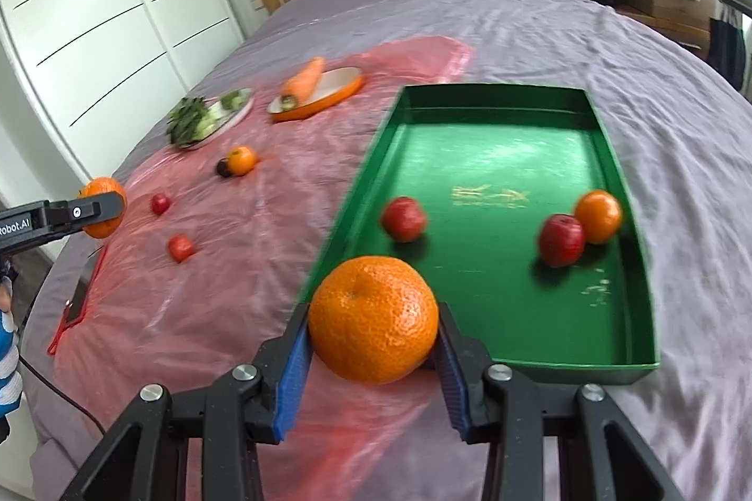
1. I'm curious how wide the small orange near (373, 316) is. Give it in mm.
about 41 mm
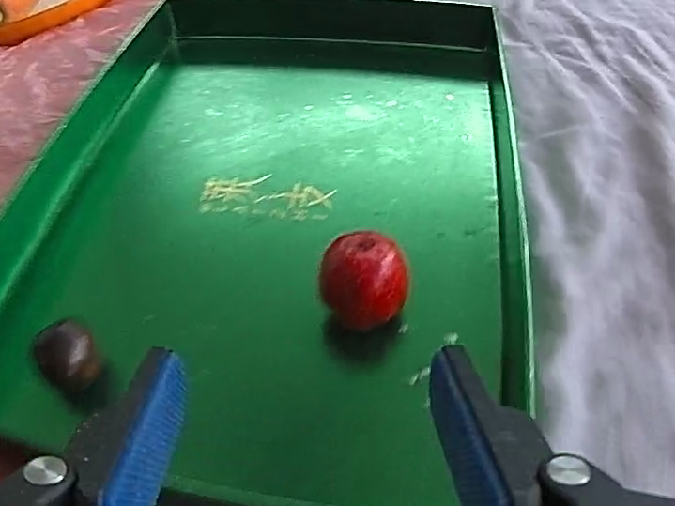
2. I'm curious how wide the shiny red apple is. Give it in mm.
about 32 mm
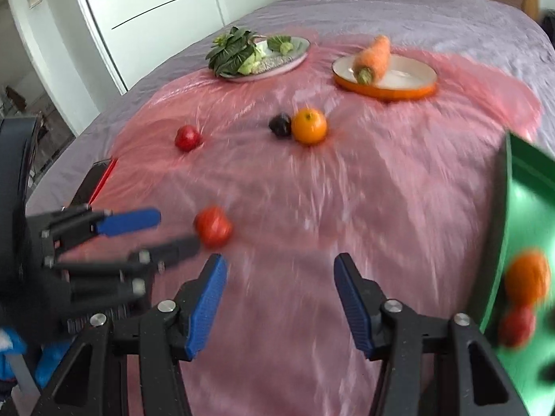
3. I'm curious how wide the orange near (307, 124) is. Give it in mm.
about 38 mm
